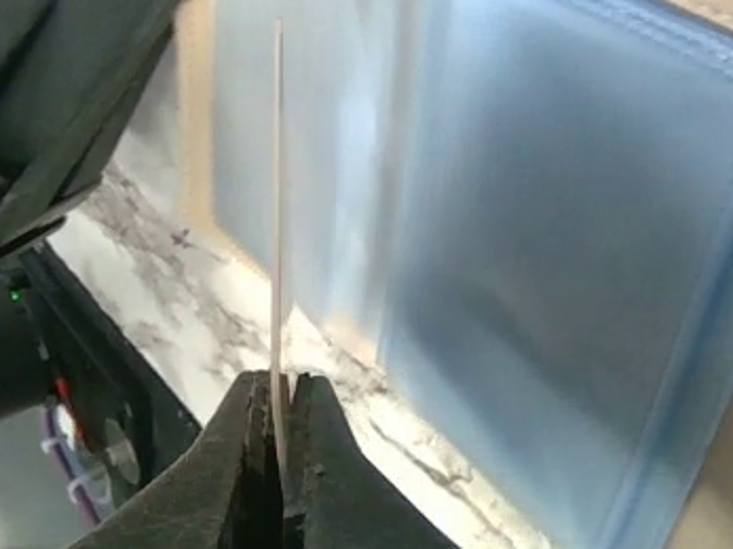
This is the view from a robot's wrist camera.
Question: Is the point at [649, 79] further away from the camera than the point at [256, 72]? Return JSON.
Answer: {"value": false}

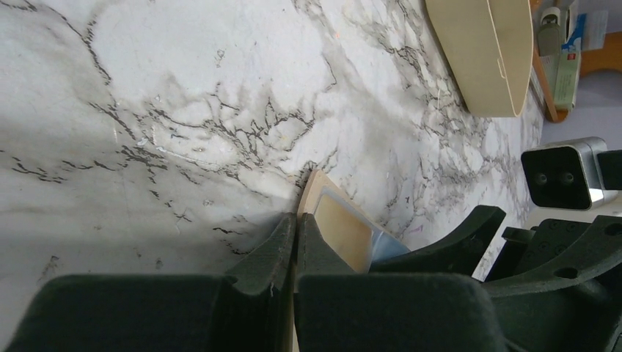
Question: Is the point at [287, 169] further away from the camera than the point at [481, 99]? Return JSON.
Answer: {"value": false}

